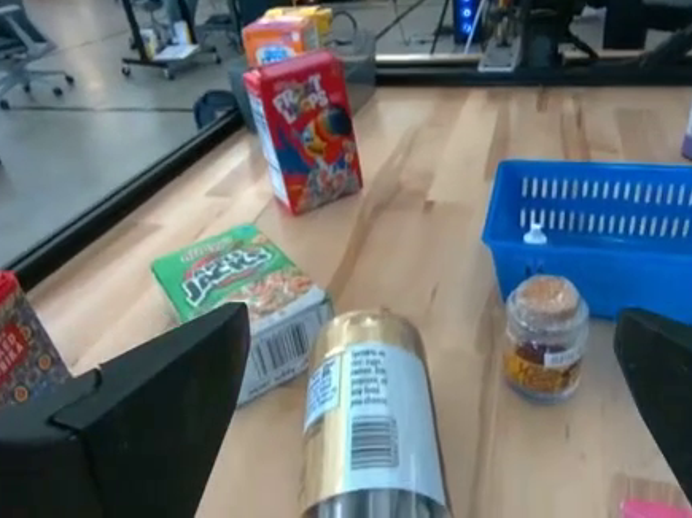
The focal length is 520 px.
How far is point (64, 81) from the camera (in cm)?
396.5
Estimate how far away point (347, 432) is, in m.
0.222
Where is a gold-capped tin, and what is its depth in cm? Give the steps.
Location: (363, 412)
Endpoints: (306, 413), (435, 413)
Size in pixels = 435 - 306 = 129 px
Actual size: about 6.1 cm
Depth = focal length * actual size / size in pixels = 520 * 6.1 / 129 = 24.6 cm
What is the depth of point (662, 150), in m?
0.573
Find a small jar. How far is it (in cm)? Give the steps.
Location: (546, 336)
Endpoints: (542, 399), (550, 275)
Size in pixels = sqrt((550 - 542)^2 + (399 - 275)^2) = 124 px
Actual size: about 7.3 cm
Depth = focal length * actual size / size in pixels = 520 * 7.3 / 124 = 30.6 cm
